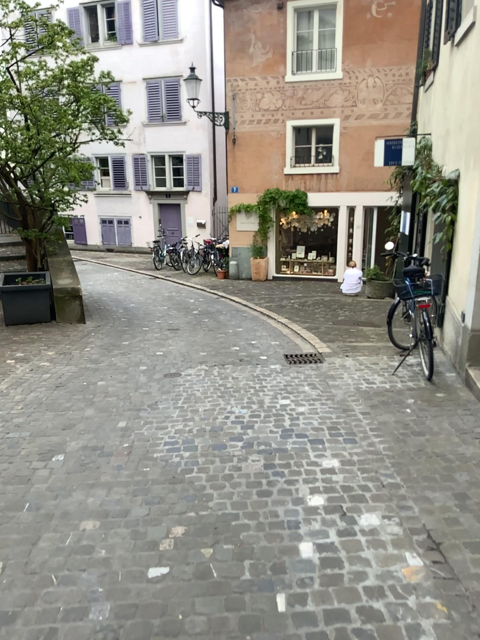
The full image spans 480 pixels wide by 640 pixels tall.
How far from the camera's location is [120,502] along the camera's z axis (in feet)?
9.35

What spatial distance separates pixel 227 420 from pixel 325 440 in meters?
0.78

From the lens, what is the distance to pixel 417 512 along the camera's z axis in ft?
8.68

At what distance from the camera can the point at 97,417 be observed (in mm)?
4070

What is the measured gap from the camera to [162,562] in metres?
2.34

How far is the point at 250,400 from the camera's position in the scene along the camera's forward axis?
4.38 meters

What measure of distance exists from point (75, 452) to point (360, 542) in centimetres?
195

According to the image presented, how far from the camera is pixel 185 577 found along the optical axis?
224 centimetres

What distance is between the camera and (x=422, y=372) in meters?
4.97

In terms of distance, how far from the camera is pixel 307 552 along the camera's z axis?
237 centimetres

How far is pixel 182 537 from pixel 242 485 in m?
0.57

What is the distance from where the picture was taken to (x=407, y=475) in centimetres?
303

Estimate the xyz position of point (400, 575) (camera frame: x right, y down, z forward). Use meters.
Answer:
(0.67, 1.09, 2.19)

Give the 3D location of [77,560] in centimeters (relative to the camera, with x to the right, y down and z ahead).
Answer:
(-73, 111, 238)

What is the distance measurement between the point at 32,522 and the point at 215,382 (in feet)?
7.73

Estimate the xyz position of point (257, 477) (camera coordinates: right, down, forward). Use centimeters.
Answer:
(11, 96, 308)
